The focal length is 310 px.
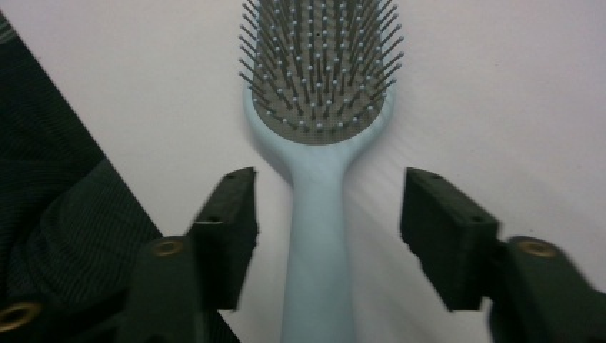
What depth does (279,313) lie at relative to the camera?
0.138m

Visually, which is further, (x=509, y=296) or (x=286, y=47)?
(x=286, y=47)

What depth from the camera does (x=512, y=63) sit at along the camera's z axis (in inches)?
6.37

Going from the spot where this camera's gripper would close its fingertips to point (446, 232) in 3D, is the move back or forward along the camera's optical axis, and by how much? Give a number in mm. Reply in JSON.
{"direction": "back", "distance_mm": 39}

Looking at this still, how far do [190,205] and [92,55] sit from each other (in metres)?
0.115

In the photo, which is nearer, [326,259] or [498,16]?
[326,259]

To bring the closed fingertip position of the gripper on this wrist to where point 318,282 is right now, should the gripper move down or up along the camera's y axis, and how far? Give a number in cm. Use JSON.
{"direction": "down", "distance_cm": 2.8}

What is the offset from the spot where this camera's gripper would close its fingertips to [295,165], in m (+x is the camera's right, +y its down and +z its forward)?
(-0.012, -0.009, 0.031)

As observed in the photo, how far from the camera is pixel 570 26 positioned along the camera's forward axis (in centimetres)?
16.7

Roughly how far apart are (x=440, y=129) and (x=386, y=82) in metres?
0.037

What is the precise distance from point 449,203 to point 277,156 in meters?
0.092

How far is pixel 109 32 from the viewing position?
18.8cm

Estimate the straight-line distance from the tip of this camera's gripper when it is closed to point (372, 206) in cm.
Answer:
4.4

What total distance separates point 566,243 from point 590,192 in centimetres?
2.7

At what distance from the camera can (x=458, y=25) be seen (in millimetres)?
172

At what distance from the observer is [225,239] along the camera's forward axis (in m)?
0.070

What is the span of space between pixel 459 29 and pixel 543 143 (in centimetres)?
7.5

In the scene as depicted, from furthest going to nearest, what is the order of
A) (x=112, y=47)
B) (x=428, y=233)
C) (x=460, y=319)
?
(x=112, y=47) → (x=460, y=319) → (x=428, y=233)

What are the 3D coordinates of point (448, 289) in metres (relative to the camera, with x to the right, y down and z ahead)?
(0.035, 0.029, 0.075)

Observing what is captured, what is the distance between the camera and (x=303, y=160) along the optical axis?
5.64 inches

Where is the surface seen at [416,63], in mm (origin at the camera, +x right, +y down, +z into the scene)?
(61, -58, 166)

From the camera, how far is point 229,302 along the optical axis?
7.4 centimetres

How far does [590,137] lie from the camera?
14.7 cm

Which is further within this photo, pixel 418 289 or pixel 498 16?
pixel 498 16

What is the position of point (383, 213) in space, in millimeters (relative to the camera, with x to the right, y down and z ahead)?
(38, 20, 146)

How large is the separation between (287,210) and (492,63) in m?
0.132

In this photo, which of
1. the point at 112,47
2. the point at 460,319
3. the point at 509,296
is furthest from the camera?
the point at 112,47
